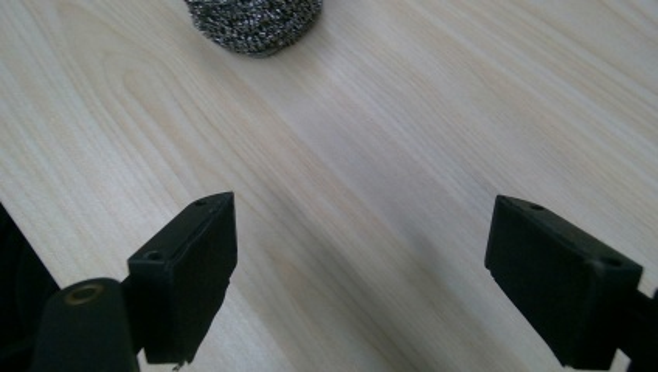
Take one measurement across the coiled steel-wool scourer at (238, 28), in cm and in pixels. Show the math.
True size ~ 4.6 cm
Edges: (197, 28), (309, 28)
Apparent size = 309 - 197 = 112 px
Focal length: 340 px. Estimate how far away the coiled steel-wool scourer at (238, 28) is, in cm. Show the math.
Distance = focal length * true size / apparent size = 340 * 4.6 / 112 = 14.0 cm
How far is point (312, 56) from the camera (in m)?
0.148
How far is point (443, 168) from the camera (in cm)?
13.5
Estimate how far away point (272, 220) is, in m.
0.132
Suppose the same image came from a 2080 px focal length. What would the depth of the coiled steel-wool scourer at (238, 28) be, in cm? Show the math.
Distance = focal length * true size / apparent size = 2080 * 4.6 / 112 = 85.4 cm
